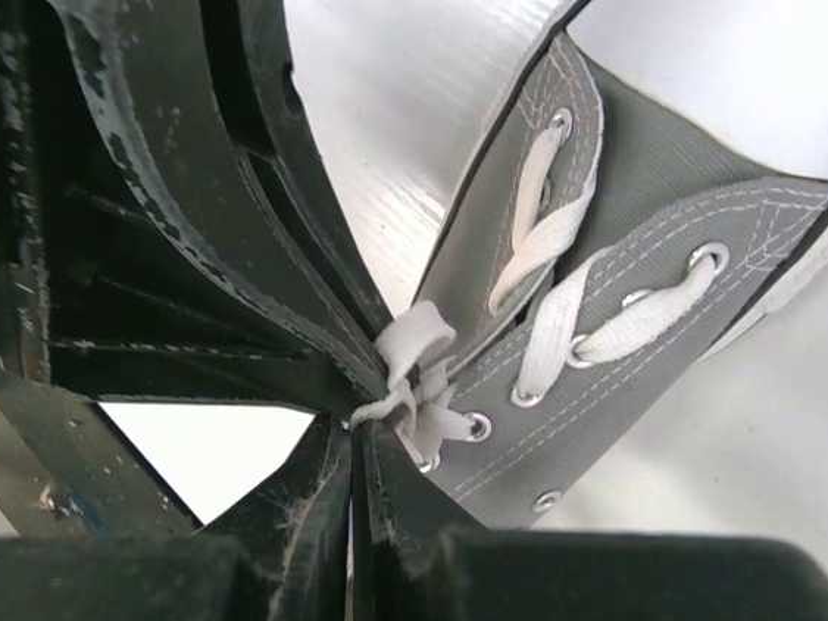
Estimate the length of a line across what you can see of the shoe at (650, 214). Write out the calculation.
Physical size ≈ 8.9 cm
Edges: (498, 110), (781, 304)
Apparent size = √((781 - 498)² + (304 - 110)²) = 343 px
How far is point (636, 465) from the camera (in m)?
0.20
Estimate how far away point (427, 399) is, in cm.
16.1
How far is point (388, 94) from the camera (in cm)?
21.6
